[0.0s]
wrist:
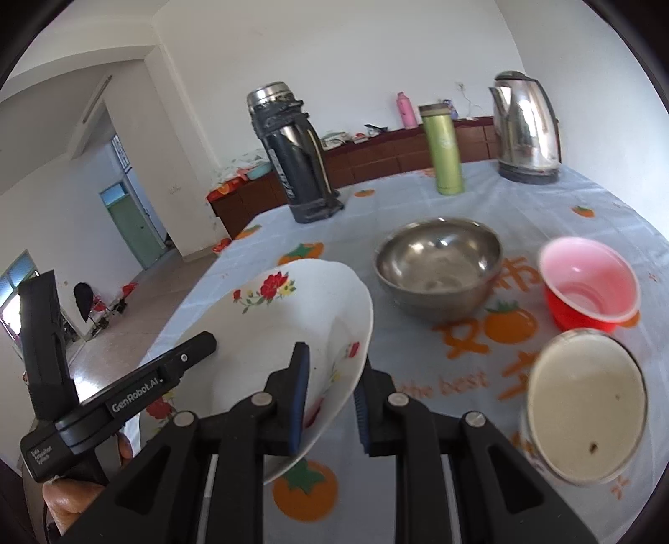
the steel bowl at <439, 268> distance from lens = 24.1 cm
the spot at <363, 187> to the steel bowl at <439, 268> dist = 48.0 cm
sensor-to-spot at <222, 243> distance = 301.7 cm
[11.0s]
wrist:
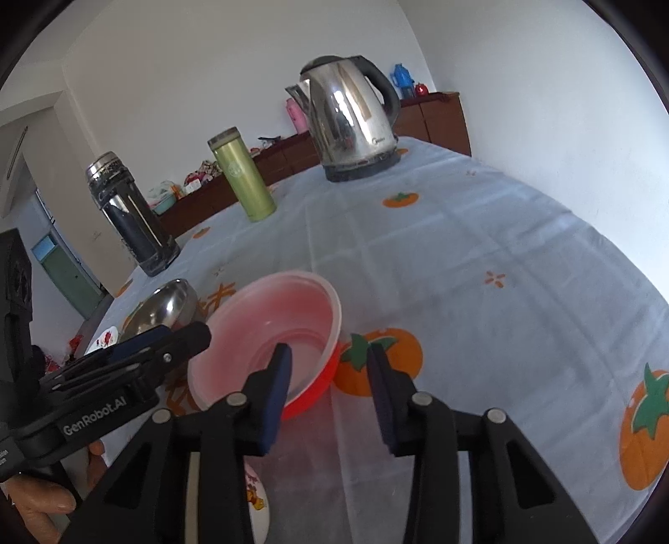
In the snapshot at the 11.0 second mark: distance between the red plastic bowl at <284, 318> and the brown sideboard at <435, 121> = 233.6 cm
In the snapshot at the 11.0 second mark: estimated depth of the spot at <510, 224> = 20.8 cm
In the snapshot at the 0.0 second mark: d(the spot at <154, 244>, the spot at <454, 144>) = 662.6 cm
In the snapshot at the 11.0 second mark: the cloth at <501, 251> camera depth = 18.9 cm
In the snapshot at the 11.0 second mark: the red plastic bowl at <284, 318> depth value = 19.5 cm
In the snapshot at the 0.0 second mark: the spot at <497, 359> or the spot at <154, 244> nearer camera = the spot at <497, 359>
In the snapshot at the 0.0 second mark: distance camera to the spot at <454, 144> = 39.0 cm
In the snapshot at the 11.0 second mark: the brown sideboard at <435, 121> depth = 174.4 cm
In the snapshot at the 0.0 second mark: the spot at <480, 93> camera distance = 154.7 cm
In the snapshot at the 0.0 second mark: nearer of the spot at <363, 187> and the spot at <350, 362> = the spot at <350, 362>
